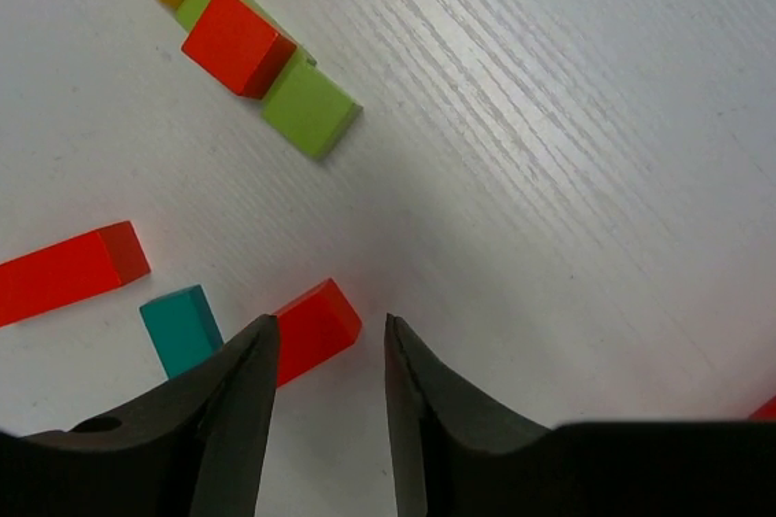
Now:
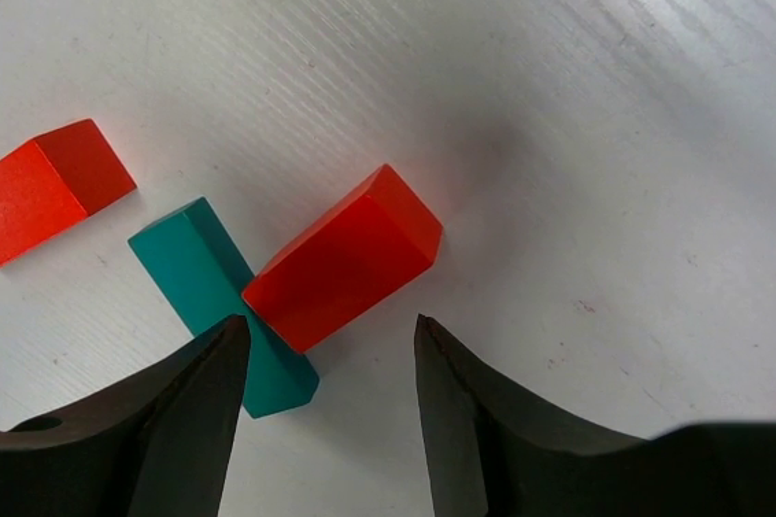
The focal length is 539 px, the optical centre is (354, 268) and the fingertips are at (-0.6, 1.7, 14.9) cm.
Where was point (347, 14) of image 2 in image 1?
[318, 185]
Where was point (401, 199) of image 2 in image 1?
[338, 300]
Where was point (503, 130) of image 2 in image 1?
[405, 267]
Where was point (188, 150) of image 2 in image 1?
[195, 251]
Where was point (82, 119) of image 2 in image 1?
[124, 221]
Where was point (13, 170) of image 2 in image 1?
[71, 249]
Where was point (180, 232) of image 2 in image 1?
[181, 305]
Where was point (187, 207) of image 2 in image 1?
[188, 289]
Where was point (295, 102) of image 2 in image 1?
[276, 231]
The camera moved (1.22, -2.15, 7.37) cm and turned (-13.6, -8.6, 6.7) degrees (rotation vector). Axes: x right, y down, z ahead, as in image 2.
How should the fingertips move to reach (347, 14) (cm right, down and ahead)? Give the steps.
In image 1: (318, 185)
Lens distortion: small
Without the rotation = (318, 185) rotated by (13.6, 8.6, -6.7) degrees = (382, 47)
Disparity in x = 382 - 347 = 35 px
Pixels from centre = 382 - 354 = 28 px
Depth = (focal length · move right - pixels from centre · move ahead) / disparity = (539 · 1.22 - 28 · 7.37) / 35 = (657.58 - 206.36) / 35 = 451.22 / 35 = 12.9 cm
Right of the camera = (x - centre x) · depth / focal length = (347 - 354) · 12.9 / 539 = -0.2 cm
Down from the camera = (y - centre y) · depth / focal length = (14 - 268) · 12.9 / 539 = -6.1 cm
From the fingertips = (right, down, depth) - fingertips = (-0.2, -6.1, 12.9) - (-0.6, 1.7, 14.9) = (0.4, -7.8, -2.0) cm
Between the fingers? no
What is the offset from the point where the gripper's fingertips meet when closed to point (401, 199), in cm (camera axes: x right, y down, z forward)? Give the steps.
In image 1: (338, 300)
Lens distortion: small
Without the rotation = (338, 300) rotated by (13.6, 8.6, -6.7) degrees = (416, 168)
Disparity in y = 168 - 199 = -31 px
Pixels from centre = 168 - 268 = -100 px
Depth = (focal length · move down - pixels from centre · move ahead) / disparity = (539 · (-2.15) - (-100) · 7.37) / (-31) = (-1158.85 - (-737)) / (-31) = -421.85 / (-31) = 13.6 cm
Right of the camera = (x - centre x) · depth / focal length = (401 - 354) · 13.6 / 539 = 1.2 cm
Down from the camera = (y - centre y) · depth / focal length = (199 - 268) · 13.6 / 539 = -1.7 cm
From the fingertips = (right, down, depth) - fingertips = (1.2, -1.7, 13.6) - (-0.6, 1.7, 14.9) = (1.8, -3.4, -1.3) cm
Between the fingers? no
